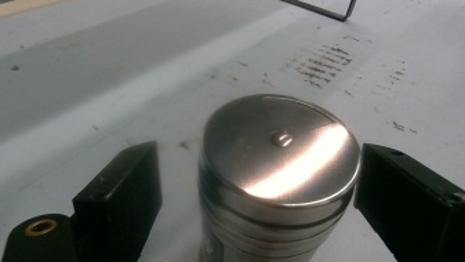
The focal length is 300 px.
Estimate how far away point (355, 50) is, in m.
0.277
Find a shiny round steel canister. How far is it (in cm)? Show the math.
Position in the image: (279, 167)
Opposite edges: (202, 205), (347, 205)
Size in pixels = 347 - 202 = 145 px
True size ≈ 3.5 cm
Distance = focal length × true size / size in pixels = 300 × 3.5 / 145 = 7.2 cm
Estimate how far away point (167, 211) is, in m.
0.149
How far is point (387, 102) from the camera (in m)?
0.224
